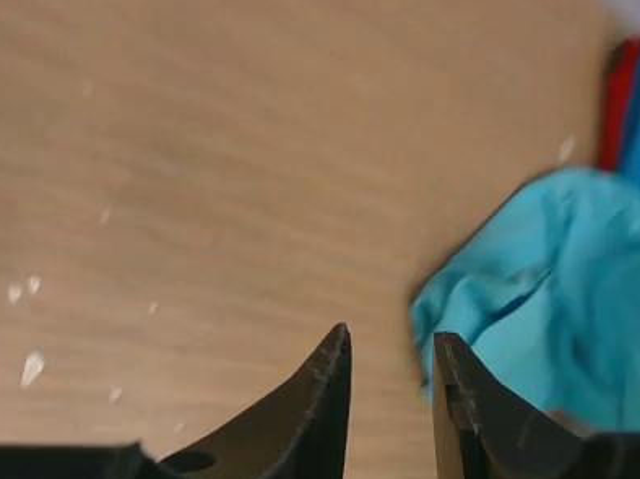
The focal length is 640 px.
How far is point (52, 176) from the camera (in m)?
0.332
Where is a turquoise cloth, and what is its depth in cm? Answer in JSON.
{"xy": [567, 291], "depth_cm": 62.9}
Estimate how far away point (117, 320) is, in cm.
35.7
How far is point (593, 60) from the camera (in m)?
0.687
